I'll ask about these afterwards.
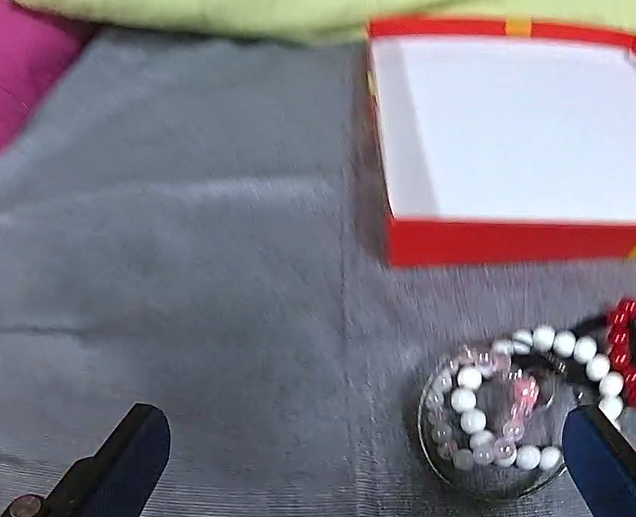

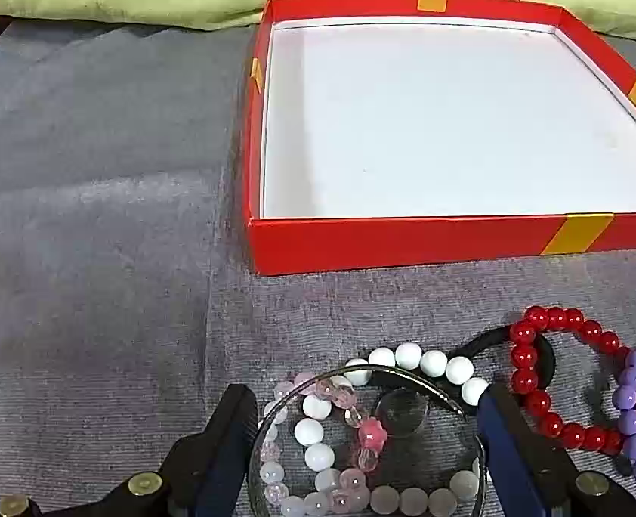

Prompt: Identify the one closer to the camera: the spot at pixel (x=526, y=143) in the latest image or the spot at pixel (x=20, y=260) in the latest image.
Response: the spot at pixel (x=20, y=260) in the latest image

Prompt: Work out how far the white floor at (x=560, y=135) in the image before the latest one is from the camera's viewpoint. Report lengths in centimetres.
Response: 27 centimeters

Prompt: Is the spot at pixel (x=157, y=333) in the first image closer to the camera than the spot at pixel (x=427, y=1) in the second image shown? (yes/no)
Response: yes

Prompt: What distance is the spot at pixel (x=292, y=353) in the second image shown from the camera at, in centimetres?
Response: 17 centimeters

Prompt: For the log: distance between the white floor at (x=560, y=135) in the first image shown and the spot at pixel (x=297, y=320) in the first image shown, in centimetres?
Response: 21 centimeters

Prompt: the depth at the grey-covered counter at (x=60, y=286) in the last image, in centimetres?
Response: 20 centimeters

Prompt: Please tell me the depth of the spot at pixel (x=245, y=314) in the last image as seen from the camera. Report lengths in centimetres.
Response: 18 centimeters

